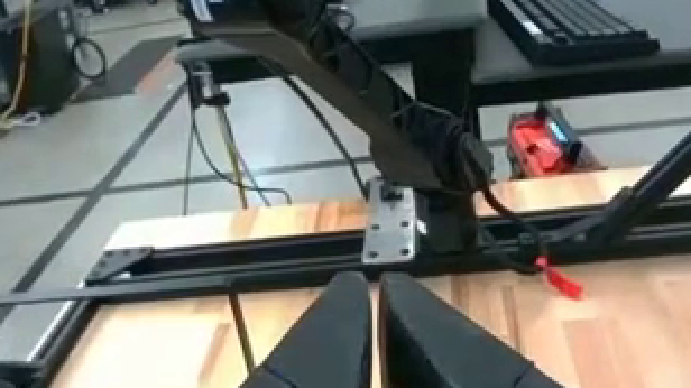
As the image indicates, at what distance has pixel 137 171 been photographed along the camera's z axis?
10.725 ft

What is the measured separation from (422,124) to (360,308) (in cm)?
53.8

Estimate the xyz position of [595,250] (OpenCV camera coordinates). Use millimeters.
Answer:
(226, 50, 673)

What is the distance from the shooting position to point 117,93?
4.47 m

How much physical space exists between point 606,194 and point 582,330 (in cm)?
21.9

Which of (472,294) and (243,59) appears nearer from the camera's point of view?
(472,294)

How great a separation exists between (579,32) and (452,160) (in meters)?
0.45

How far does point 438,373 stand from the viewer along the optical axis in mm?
73

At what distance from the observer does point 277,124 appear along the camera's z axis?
11.229 ft

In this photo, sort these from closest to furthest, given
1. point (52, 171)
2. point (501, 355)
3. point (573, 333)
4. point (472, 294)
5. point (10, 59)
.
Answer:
point (501, 355), point (573, 333), point (472, 294), point (52, 171), point (10, 59)

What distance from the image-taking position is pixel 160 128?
3732 millimetres

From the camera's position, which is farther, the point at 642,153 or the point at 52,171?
the point at 52,171

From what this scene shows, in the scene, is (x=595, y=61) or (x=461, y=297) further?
(x=595, y=61)

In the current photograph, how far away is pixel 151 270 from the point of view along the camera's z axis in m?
0.77

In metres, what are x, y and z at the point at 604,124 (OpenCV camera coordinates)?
(0.935, -0.254, 2.677)

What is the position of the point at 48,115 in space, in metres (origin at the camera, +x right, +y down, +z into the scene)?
(-1.797, -0.475, 4.276)

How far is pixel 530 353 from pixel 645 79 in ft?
1.80

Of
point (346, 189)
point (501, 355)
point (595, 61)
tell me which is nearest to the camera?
point (501, 355)

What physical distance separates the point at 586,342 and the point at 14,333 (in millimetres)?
2033

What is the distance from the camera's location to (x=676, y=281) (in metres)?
0.63

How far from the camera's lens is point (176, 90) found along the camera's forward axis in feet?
14.18

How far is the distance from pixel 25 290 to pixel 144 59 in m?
2.91

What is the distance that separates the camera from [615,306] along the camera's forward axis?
61.8cm
